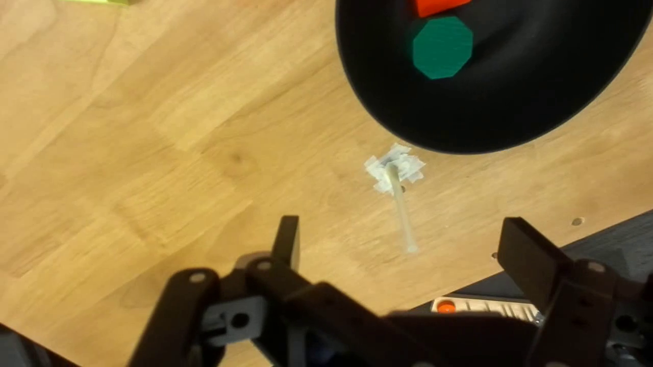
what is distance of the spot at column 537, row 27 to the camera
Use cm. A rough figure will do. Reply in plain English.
The spot at column 537, row 27 sits about 26 cm away.
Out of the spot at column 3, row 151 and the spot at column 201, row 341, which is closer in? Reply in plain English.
It looks like the spot at column 201, row 341 is nearer.
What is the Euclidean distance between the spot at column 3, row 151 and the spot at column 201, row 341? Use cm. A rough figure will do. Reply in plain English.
It's about 37 cm.
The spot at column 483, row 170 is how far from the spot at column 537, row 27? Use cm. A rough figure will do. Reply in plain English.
About 12 cm.
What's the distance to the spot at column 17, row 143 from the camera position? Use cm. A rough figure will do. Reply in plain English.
Roughly 33 cm.
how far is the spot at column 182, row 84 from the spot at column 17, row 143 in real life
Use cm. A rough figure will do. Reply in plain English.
I get 17 cm.
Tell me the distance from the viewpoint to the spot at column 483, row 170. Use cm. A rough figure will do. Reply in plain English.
The spot at column 483, row 170 sits about 33 cm away.
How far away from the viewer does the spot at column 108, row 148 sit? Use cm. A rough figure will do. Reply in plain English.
Its depth is about 33 cm.
